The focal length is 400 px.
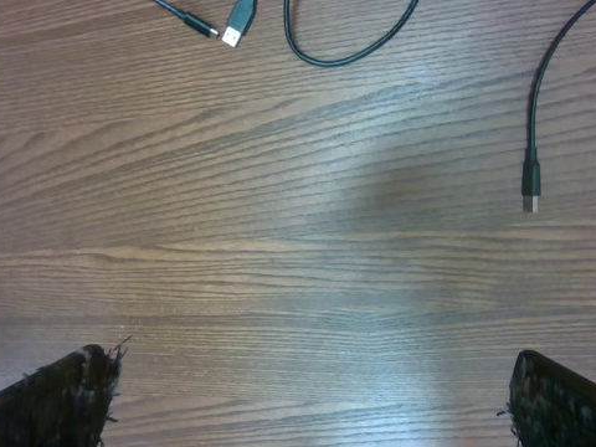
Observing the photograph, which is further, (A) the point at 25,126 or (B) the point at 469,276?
(A) the point at 25,126

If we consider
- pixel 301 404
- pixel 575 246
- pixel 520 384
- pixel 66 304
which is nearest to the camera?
pixel 520 384

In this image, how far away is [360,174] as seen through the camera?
0.339 meters

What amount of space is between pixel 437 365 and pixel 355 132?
21.8 cm

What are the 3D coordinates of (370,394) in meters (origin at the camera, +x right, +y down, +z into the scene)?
(0.069, 0.160, 0.374)

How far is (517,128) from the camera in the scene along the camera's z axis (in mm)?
303

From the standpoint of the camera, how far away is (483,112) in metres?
0.307

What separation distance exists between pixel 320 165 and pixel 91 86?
230mm

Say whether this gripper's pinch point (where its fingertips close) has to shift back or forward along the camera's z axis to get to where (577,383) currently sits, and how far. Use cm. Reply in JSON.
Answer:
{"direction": "back", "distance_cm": 2.3}

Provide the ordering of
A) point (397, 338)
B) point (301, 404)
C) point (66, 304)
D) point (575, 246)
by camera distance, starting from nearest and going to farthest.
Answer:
point (575, 246) < point (397, 338) < point (301, 404) < point (66, 304)

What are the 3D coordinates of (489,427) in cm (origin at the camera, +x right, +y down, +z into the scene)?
(17.3, 18.4, 35.3)

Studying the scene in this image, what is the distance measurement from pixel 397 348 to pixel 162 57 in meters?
0.335

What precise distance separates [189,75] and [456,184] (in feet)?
0.815

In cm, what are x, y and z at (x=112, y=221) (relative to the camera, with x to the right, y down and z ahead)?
(-18.2, -0.2, 40.6)

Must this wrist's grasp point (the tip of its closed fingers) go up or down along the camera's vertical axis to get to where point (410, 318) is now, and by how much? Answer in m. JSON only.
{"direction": "down", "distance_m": 0.050}

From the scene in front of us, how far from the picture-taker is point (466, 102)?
309 mm

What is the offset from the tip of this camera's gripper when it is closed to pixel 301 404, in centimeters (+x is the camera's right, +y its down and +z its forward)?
(-0.1, 14.2, 29.9)

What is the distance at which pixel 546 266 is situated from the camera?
31.6 cm

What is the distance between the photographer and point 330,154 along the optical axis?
1.122 ft

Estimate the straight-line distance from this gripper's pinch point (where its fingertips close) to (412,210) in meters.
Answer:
0.260

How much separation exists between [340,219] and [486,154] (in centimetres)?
12.9

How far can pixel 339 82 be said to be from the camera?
0.329 m

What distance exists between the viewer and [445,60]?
0.307 metres

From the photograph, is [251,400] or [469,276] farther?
[251,400]

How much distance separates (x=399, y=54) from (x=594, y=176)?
0.178 meters

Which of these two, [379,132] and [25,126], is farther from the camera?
[25,126]

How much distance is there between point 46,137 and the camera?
406mm
